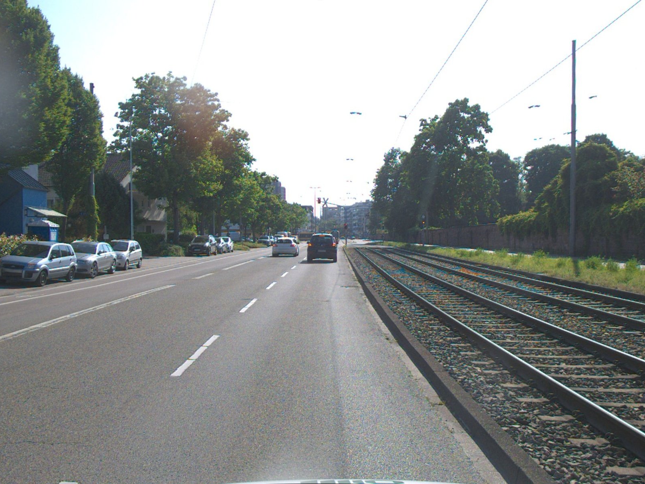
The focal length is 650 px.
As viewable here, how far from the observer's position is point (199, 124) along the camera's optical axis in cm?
5709

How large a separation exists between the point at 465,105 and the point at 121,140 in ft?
132

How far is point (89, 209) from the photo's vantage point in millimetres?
40614

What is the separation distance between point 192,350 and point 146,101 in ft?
163

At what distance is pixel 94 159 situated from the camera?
39420mm

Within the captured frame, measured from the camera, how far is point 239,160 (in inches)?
2636

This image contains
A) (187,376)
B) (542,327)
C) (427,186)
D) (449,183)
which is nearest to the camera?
(187,376)

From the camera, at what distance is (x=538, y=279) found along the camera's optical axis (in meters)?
21.2

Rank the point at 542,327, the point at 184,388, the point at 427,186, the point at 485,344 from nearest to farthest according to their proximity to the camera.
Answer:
the point at 184,388 → the point at 485,344 → the point at 542,327 → the point at 427,186

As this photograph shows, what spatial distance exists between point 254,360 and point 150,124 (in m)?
51.0

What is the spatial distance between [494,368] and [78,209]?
47.2m

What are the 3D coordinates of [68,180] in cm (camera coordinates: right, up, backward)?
(-1530, 355, -3910)

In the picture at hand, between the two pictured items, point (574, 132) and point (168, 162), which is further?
point (168, 162)

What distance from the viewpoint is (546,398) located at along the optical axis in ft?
20.6

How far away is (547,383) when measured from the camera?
22.2 ft

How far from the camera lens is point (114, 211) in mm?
50061

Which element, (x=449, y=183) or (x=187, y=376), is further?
(x=449, y=183)

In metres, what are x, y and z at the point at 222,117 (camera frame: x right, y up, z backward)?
(-8.75, 10.39, -57.02)

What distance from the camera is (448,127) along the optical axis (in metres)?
78.3

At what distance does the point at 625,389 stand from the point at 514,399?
1.47 metres

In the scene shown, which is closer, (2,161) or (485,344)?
(485,344)

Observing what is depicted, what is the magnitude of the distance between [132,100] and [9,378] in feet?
166

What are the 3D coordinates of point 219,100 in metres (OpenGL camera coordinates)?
(-9.17, 11.93, -57.51)
